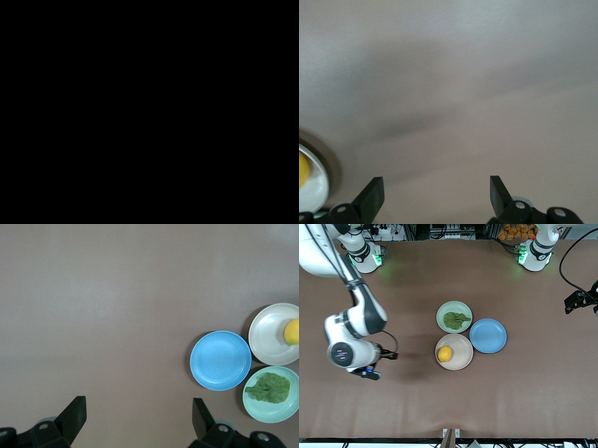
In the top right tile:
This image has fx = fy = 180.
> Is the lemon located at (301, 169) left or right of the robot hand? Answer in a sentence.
The lemon located at (301, 169) is positioned to the gripper's left.
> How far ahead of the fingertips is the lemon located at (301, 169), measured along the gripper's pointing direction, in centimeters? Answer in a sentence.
The forward distance from the fingertips along the approach axis to the lemon located at (301, 169) is 13.7cm.
